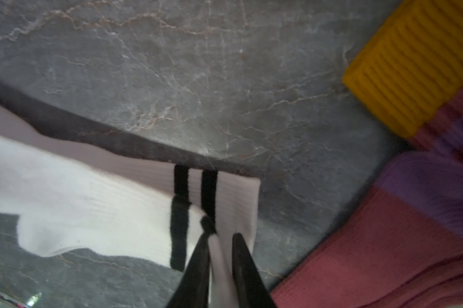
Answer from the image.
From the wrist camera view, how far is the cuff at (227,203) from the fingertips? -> Looks like 0.023 m.
